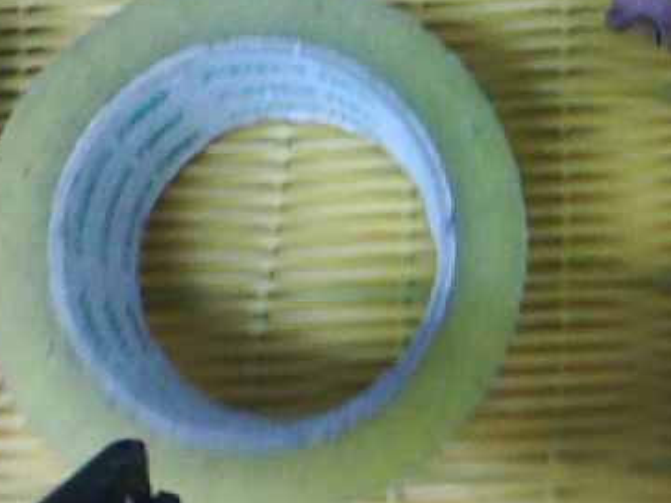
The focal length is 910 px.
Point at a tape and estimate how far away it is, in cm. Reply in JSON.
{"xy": [207, 58], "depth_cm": 19.0}
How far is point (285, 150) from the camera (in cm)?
23.8
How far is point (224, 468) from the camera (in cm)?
17.7
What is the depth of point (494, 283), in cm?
18.2
